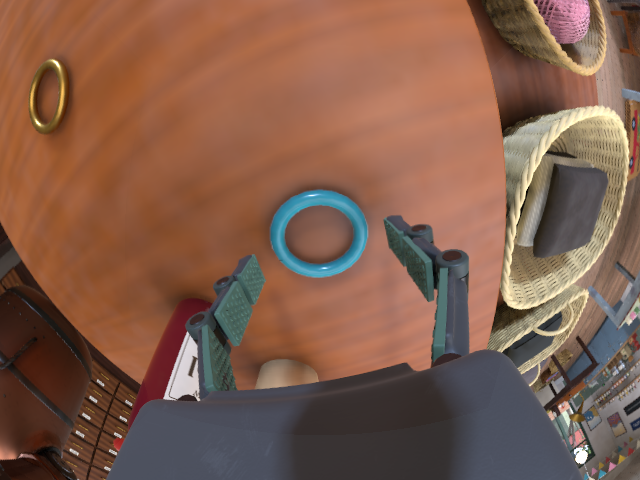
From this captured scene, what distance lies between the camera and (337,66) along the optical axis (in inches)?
5.47

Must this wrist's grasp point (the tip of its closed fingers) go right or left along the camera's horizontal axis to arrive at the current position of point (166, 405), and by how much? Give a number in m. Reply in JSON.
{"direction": "left", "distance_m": 0.040}

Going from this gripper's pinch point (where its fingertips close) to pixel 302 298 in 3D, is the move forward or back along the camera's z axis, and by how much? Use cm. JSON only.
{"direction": "forward", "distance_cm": 7.2}

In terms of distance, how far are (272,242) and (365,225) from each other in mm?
74

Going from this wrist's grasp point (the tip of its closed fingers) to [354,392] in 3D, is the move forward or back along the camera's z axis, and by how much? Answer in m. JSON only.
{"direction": "back", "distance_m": 0.129}

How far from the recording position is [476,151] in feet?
0.561

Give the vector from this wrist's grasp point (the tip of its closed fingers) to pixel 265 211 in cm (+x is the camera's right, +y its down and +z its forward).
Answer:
(-4.4, -3.6, 2.2)

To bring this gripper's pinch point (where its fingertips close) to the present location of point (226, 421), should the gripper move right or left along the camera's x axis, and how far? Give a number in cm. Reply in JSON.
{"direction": "left", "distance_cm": 2.0}

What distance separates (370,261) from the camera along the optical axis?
0.222 meters

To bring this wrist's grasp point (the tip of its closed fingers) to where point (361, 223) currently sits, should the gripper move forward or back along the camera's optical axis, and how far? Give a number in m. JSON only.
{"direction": "forward", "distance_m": 0.019}

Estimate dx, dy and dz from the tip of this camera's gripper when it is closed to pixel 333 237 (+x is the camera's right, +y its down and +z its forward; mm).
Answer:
(10, -16, 37)

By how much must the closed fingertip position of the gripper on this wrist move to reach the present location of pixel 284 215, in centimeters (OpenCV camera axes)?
(-2.8, -3.2, 1.2)

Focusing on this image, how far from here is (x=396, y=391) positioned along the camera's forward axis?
3.7 centimetres

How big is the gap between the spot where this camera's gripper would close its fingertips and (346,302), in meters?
0.096

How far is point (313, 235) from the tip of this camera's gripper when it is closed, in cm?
4.0

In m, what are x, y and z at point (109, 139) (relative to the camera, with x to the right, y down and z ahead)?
(-0.180, -0.086, 0.146)

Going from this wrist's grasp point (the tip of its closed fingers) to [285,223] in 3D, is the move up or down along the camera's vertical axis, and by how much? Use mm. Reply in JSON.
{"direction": "up", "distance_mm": 26}

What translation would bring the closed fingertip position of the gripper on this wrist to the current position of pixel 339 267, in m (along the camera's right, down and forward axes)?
(0.015, 0.010, 0.040)

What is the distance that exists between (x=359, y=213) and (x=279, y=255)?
0.072 m

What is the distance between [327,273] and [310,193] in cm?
7.2
